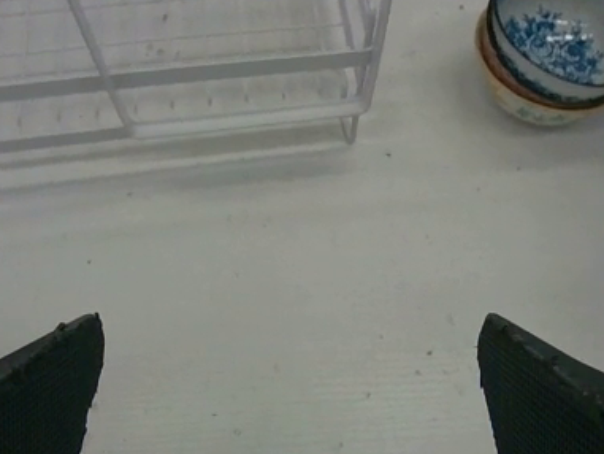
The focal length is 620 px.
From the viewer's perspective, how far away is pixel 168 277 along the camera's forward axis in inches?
16.81

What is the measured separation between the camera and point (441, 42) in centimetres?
52.8

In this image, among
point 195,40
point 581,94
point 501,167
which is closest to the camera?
point 581,94

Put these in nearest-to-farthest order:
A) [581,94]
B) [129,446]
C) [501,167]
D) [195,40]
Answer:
[129,446], [581,94], [501,167], [195,40]

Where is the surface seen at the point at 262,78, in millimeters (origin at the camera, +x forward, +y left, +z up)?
(500, 31, 117)

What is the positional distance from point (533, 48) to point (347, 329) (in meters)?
0.26

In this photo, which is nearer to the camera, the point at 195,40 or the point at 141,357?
the point at 141,357

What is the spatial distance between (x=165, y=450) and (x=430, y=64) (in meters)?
0.36

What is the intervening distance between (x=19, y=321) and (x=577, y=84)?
40.3cm

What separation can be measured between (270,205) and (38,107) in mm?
199

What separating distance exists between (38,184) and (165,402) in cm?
19.0

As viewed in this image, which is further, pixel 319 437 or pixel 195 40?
pixel 195 40

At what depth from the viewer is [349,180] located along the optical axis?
464 mm

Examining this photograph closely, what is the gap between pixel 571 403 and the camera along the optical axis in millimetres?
92

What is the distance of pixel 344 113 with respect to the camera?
418mm

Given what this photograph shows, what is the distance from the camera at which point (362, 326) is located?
412 millimetres

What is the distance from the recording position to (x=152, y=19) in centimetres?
53.2

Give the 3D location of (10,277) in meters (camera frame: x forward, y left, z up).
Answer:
(0.425, 0.200, -0.034)

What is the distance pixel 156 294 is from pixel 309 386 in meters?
0.12

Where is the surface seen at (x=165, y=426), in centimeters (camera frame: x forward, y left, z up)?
(38.1, 8.5, -12.4)

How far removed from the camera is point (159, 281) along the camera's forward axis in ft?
1.40

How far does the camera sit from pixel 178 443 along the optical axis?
0.38 meters

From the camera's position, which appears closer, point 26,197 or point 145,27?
point 26,197
